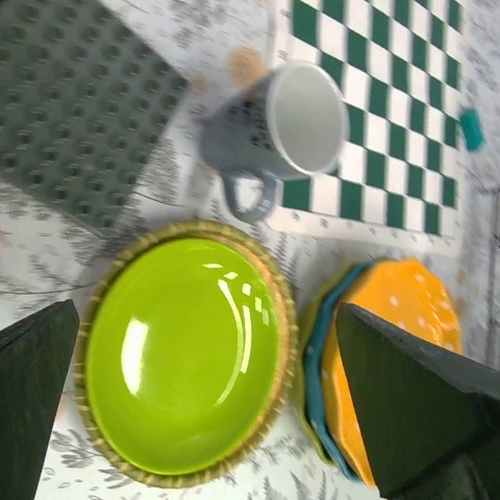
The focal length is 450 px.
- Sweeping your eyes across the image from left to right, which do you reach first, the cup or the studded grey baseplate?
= the studded grey baseplate
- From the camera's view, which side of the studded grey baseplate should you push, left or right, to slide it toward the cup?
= left
